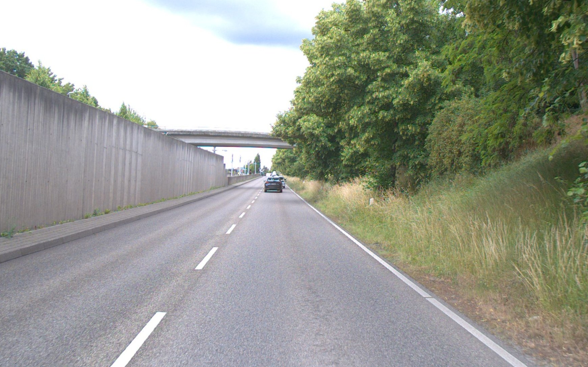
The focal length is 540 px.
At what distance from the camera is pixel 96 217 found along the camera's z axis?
676 inches

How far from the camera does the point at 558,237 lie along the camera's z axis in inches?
301

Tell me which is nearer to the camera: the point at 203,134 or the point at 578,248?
the point at 578,248

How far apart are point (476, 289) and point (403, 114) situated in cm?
1236

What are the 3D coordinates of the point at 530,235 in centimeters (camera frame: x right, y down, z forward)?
(358, 74, 825)

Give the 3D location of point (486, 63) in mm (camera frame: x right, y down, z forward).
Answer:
(4204, -2491, 11817)

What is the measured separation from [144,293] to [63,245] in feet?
18.4

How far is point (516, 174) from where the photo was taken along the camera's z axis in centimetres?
1259

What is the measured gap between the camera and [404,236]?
12938mm

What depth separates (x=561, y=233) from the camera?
24.5 ft

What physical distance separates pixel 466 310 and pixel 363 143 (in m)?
13.4

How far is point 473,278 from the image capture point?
846 centimetres

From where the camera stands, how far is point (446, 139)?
56.0 feet

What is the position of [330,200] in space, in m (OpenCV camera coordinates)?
(1.97, 0.86, 29.62)

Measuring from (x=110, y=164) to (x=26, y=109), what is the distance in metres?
6.55

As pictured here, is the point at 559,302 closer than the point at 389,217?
Yes

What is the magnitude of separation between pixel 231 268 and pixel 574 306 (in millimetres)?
5357

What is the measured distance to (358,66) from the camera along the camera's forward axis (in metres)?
20.0

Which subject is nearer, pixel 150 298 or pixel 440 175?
pixel 150 298

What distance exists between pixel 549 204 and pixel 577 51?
4.77 meters

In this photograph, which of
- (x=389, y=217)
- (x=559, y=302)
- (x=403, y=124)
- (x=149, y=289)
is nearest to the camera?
(x=559, y=302)

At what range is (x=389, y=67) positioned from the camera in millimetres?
19627

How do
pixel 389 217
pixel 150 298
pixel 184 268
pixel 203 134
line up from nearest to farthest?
pixel 150 298 → pixel 184 268 → pixel 389 217 → pixel 203 134
